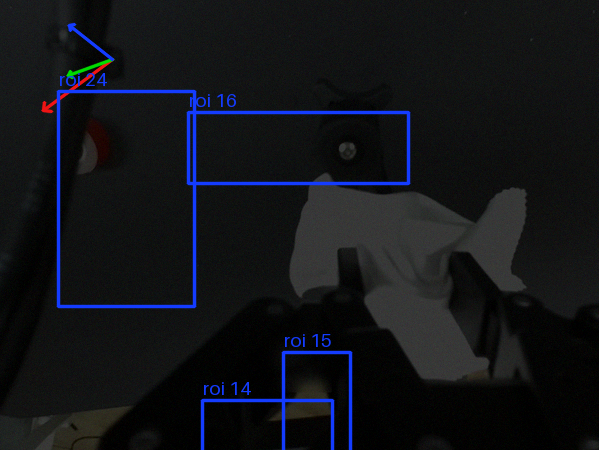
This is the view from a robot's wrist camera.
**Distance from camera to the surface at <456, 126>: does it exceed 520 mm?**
No.

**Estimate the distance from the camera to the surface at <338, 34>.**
366 mm.

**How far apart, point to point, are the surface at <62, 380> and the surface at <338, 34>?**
553 mm.

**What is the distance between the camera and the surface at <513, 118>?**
382 mm.

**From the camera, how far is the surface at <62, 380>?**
616 mm.

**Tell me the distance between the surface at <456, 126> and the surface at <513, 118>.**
47 mm.

